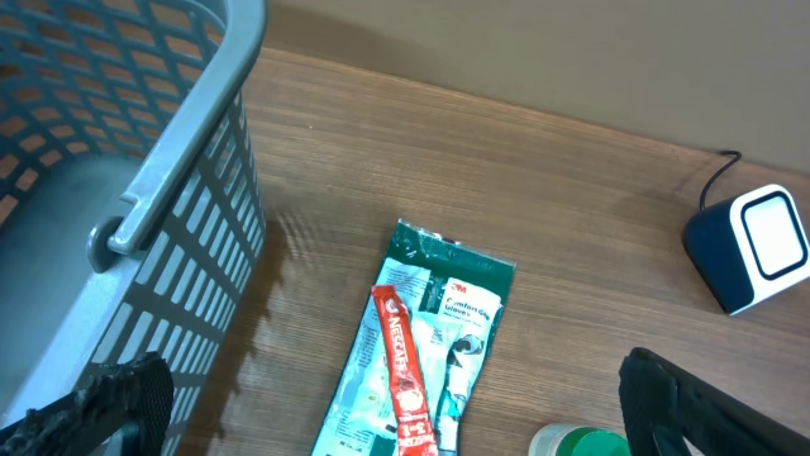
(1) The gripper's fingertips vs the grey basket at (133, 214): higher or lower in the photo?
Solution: Lower
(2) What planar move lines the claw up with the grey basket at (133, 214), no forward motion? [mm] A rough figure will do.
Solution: Left by 105 mm; up by 8 mm
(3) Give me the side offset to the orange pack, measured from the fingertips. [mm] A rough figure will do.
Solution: Right by 7 mm
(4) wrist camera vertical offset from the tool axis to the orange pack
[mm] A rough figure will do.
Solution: Down by 232 mm
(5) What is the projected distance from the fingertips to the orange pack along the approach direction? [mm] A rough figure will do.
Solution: 166 mm
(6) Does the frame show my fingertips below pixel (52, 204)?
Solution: Yes
